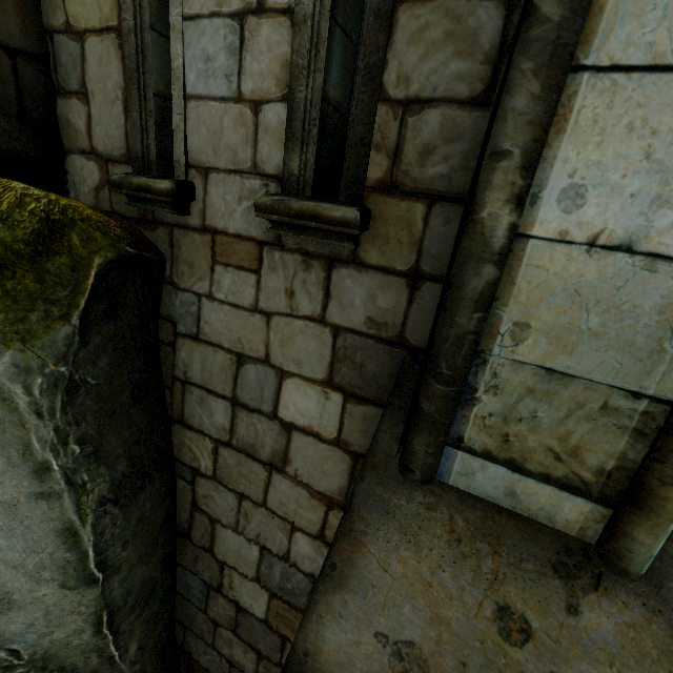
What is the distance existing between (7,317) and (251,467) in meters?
1.33

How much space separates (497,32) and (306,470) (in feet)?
6.38

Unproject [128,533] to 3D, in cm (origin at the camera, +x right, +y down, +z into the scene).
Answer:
(-115, 109, 187)

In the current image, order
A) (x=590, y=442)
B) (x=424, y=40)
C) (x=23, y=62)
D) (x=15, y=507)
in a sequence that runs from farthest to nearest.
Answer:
(x=23, y=62) > (x=15, y=507) > (x=424, y=40) > (x=590, y=442)

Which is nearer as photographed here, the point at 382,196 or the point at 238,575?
the point at 382,196

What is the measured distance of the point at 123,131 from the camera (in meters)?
1.80

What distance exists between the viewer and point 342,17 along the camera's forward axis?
1.34 meters

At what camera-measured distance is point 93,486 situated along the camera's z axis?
164 centimetres

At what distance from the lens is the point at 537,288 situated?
793 mm

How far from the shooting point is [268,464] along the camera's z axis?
1.92 meters

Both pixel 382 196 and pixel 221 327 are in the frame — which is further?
pixel 221 327

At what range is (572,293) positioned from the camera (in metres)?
0.77

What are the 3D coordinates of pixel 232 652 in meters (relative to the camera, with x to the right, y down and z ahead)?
(-0.75, 2.27, 2.42)

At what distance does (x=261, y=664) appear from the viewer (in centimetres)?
230

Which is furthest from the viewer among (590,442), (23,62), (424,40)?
(23,62)

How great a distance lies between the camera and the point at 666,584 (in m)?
0.83

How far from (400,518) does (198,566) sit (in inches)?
83.4

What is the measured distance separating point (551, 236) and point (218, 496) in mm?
2244

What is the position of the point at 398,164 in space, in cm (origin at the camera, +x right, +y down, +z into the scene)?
(23, -65, 127)

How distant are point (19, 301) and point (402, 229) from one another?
1563mm

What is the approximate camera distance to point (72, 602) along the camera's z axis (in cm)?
173

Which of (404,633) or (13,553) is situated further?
(13,553)

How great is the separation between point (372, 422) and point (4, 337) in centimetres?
155
